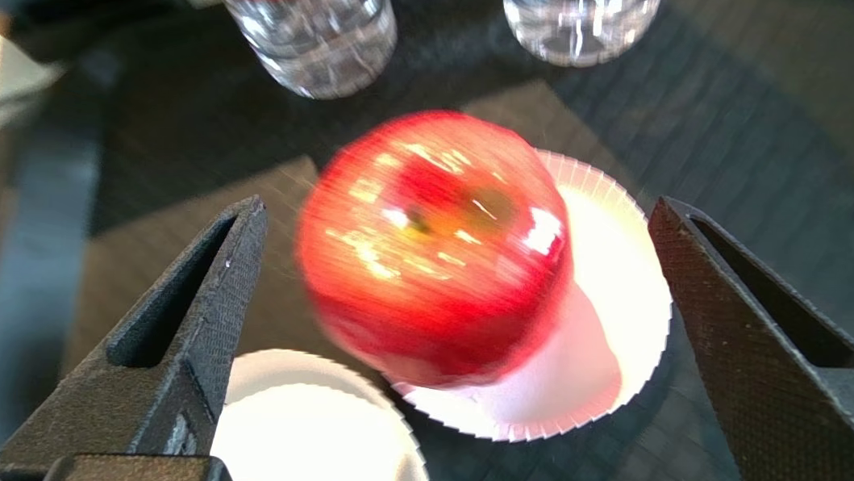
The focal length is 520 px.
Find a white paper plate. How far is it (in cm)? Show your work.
Position in the image: (586, 374)
Opposite edges: (487, 437), (634, 201)
Size in the image = √((634 - 487)² + (437 - 201)²) = 278 px
Real size ≈ 9.8 cm
Depth = focal length × real size / size in the image = 520 × 9.8 / 278 = 18.3 cm
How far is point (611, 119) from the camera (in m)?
0.215
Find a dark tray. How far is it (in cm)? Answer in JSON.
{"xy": [758, 115], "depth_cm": 20.5}
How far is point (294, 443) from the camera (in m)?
0.178
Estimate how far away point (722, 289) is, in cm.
9.2
